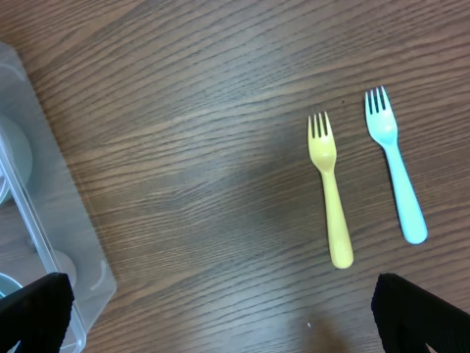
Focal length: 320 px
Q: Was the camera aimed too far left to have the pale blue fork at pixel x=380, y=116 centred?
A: Yes
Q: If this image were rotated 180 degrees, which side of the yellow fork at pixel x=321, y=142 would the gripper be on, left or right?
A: Right
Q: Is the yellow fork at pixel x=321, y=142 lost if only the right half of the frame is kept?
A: No
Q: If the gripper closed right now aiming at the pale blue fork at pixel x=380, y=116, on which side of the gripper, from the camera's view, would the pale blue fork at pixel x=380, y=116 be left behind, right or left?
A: Right
